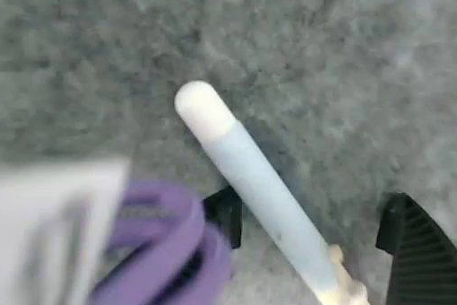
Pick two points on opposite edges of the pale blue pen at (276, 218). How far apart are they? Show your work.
Real span ≈ 1.2 cm
Edges: (264, 229), (298, 202)
Span in pixels = √((298 − 264)² + (229 − 202)²) = 43 px
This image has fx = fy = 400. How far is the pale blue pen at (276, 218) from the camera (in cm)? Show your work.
Distance = focal length × real span / span in pixels = 400 × 1.2 / 43 = 11.2 cm
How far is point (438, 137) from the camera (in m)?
0.116
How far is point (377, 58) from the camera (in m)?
0.108
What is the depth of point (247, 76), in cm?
10.9
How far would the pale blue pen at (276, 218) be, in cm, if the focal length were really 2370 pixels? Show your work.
Distance = focal length × real span / span in pixels = 2370 × 1.2 / 43 = 66.1 cm
